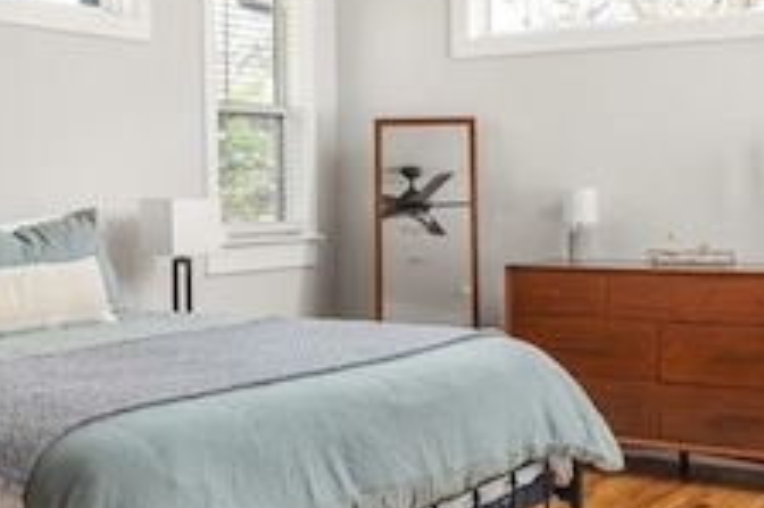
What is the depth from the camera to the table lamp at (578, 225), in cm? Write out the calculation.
Opposite edges: (580, 187), (580, 262)
Real span across the line of sight ~ 35.7 cm
Span in the image = 262 - 187 = 75 px
Focal length ~ 1220 px
Distance from the camera = focal length * real span / span in the image = 1220 * 35.7 / 75 = 580.7 cm
